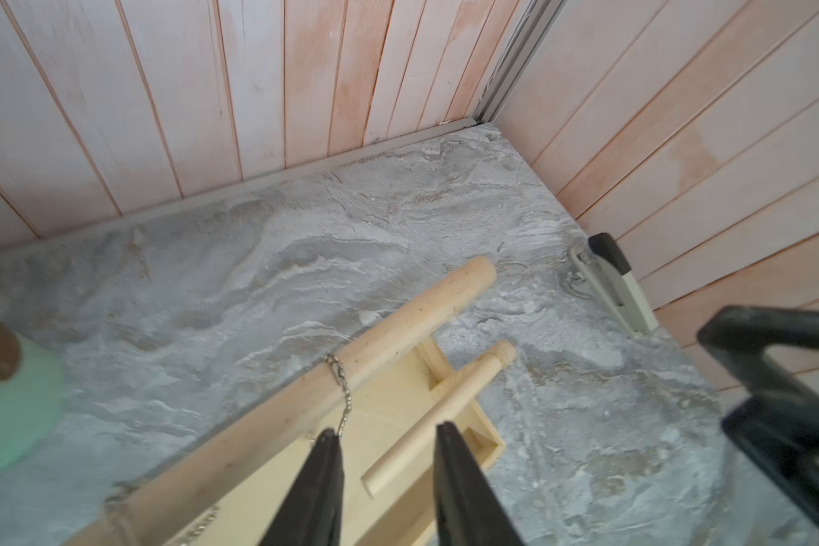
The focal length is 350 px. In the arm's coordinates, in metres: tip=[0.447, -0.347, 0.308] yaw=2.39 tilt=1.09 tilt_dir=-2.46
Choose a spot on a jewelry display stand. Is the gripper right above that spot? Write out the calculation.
Jewelry display stand: at (383, 338)
Going straight down, the gripper lands at: (311, 479)
Offset right in the image ≈ 0.009 m
Offset up in the image ≈ 0.043 m
Image right, in the arm's axes = (cos(yaw), sin(yaw)) = (cos(2.39), sin(2.39)) = (-0.731, 0.683)
Image up, in the arm's axes = (-sin(yaw), cos(yaw)) = (-0.683, -0.731)
Move = offset right × image right + offset up × image up = 0.009 × (-0.731, 0.683) + 0.043 × (-0.683, -0.731) = (-0.036, -0.025) m
Target = tip + move = (0.447, -0.347) + (-0.036, -0.025) = (0.411, -0.372) m
Distance to move = √((-0.036)² + (-0.025)²) = 0.044 m
Lined up (within 0.02 m)? 0.044 ≥ 0.02, so no
